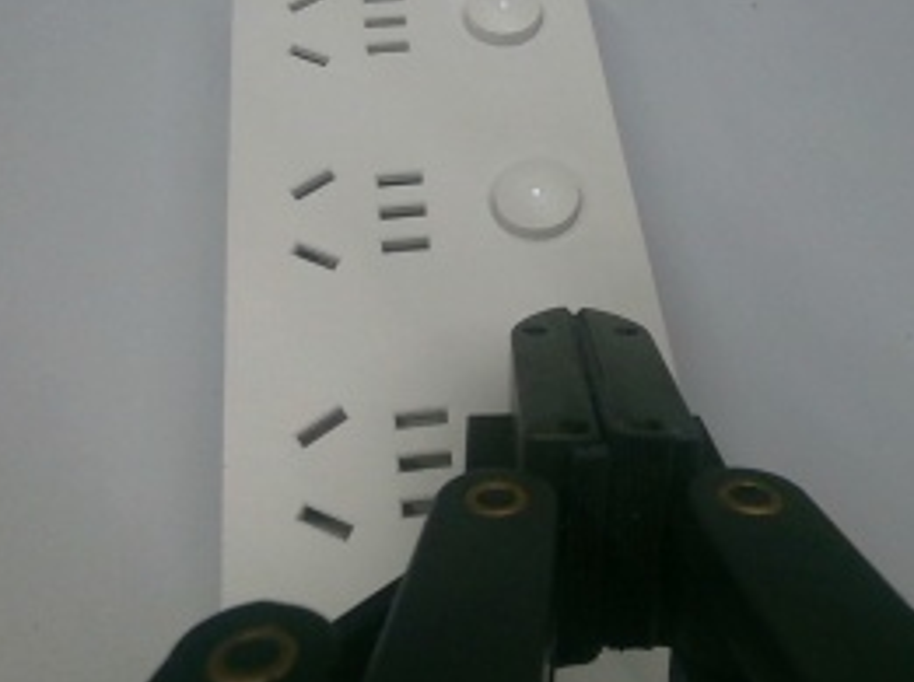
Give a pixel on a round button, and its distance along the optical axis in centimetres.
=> <537, 197>, 12.6 centimetres
